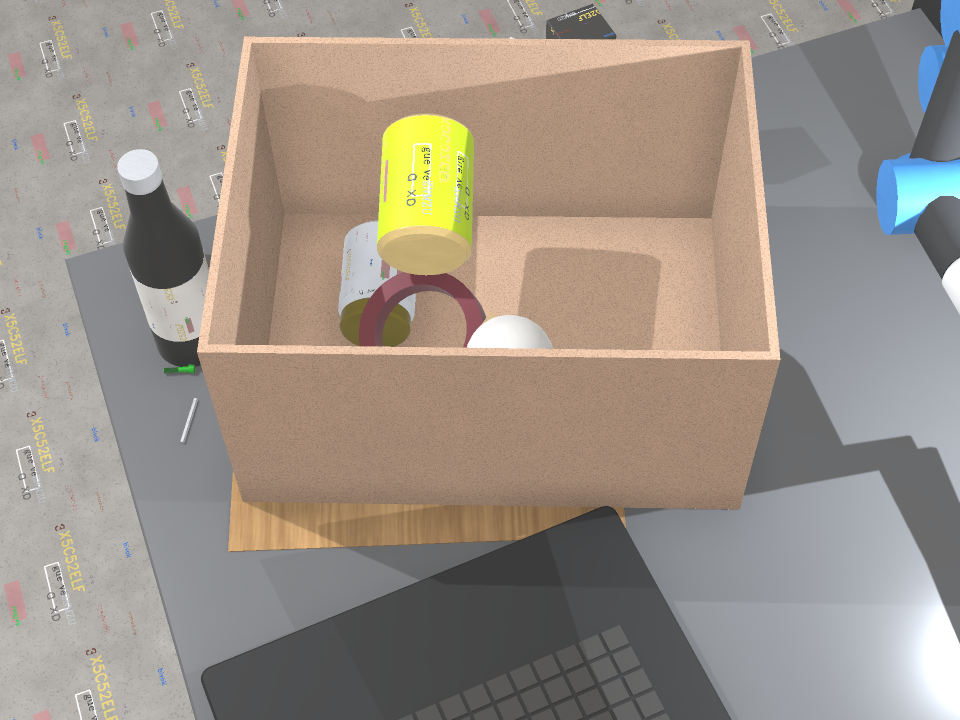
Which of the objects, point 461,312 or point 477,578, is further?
point 461,312

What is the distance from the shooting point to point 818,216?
4.596 ft

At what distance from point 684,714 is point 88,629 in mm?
1121

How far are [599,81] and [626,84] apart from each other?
2.2cm

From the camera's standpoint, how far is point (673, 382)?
1082 millimetres

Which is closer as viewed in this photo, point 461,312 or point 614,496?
point 614,496

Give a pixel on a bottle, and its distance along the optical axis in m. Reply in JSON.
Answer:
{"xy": [163, 260], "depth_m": 1.200}

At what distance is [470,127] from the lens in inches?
51.25

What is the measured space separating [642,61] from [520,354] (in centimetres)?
30.7

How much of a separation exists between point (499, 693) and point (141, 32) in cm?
178.4

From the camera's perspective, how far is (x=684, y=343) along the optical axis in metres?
1.323

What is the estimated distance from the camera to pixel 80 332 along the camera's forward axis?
7.513ft

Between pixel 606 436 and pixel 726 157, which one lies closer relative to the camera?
pixel 606 436

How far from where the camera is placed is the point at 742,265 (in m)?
1.195

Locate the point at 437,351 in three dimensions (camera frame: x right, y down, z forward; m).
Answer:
(-0.029, -0.006, 1.062)

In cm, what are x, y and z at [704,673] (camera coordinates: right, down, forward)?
(16.7, 23.4, 115.2)

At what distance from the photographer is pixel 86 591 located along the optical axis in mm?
2062

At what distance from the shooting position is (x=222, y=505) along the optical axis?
1249mm
